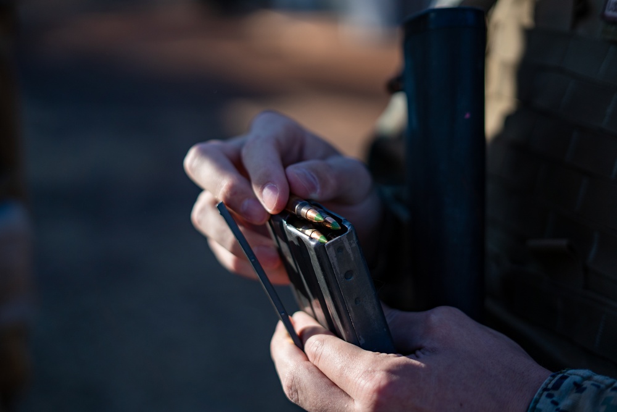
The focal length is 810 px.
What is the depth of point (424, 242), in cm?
64.0
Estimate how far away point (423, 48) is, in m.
0.613
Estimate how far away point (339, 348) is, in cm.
53.7
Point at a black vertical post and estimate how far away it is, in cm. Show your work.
Position in the image: (445, 155)
Edge pixels: (443, 10), (448, 304)
Span in the image = sqrt((448 - 443)**2 + (304 - 10)**2) = 294 px
True span ~ 22.2 cm
Distance = focal length * true span / span in the image = 810 * 22.2 / 294 = 61.2 cm
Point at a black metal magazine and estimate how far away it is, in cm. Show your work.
Position in the image: (332, 281)
Edge pixels: (283, 212), (388, 353)
Span in the image = sqrt((388 - 283)**2 + (353 - 212)**2) = 176 px
True span ~ 11.7 cm
Distance = focal length * true span / span in the image = 810 * 11.7 / 176 = 53.8 cm
